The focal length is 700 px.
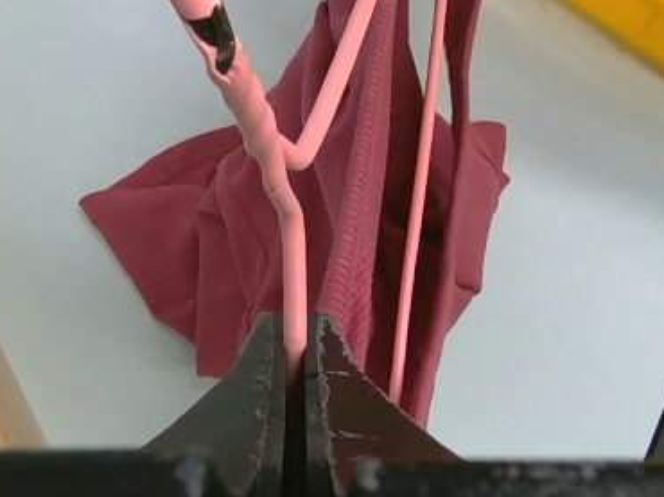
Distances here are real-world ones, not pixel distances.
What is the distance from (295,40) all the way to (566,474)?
44.7 cm

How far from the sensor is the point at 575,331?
415 millimetres

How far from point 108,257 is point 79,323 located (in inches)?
1.66

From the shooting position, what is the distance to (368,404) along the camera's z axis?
9.5 cm

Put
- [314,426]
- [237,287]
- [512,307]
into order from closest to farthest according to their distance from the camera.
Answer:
[314,426]
[237,287]
[512,307]

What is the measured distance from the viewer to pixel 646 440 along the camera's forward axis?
40.1 cm

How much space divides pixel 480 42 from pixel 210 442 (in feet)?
1.390

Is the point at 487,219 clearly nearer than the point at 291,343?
No

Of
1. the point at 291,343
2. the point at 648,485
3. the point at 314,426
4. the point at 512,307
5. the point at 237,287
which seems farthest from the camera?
the point at 512,307

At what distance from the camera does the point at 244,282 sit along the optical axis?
0.379m

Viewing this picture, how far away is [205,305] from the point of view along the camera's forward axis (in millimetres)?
387

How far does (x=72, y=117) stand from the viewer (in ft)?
1.428

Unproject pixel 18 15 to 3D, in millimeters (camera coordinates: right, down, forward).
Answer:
(-206, -154, 452)

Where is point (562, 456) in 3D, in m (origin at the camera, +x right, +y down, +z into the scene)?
(0.131, 0.118, 0.402)

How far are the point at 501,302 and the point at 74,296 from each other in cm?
25.1

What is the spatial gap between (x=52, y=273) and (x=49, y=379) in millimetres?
62

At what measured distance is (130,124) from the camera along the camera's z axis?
0.435 metres

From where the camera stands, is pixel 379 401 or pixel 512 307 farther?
pixel 512 307

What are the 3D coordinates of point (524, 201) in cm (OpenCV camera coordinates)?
(11.8, -2.9, 43.4)

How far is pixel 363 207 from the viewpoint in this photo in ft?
0.600

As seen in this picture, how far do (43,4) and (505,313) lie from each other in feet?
1.168

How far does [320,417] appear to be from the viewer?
91 millimetres
